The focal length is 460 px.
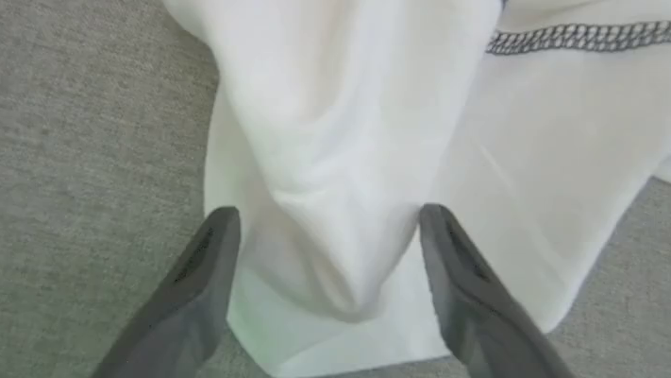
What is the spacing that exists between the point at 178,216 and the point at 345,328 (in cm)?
5.1

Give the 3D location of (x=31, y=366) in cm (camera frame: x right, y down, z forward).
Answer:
(-6.6, 3.9, 9.7)

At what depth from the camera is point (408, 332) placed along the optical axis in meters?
0.12

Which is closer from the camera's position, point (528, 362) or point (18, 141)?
point (528, 362)

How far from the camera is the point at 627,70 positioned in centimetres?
12.0

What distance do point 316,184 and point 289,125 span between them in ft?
0.05

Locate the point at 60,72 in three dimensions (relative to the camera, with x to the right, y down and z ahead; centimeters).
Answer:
(-7.0, -3.0, 11.4)

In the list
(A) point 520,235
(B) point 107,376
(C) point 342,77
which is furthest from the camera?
(A) point 520,235

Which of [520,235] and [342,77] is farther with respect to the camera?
[520,235]

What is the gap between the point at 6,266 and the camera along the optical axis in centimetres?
9.9

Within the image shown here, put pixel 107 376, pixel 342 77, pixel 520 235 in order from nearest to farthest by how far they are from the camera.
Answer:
pixel 107 376
pixel 342 77
pixel 520 235

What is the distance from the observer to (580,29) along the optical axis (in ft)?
0.41

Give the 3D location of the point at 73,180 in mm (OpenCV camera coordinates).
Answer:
(-63, -2, 109)

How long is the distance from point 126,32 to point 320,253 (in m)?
0.08

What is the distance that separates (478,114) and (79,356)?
0.12m

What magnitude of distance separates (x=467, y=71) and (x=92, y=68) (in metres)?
0.09

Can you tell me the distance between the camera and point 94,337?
0.10 m

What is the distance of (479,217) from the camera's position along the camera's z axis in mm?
130

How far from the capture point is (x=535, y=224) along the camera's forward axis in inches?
4.92

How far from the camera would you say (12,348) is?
0.316ft

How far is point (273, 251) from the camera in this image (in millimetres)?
112

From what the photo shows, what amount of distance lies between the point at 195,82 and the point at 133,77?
0.053 feet

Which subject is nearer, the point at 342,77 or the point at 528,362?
the point at 528,362
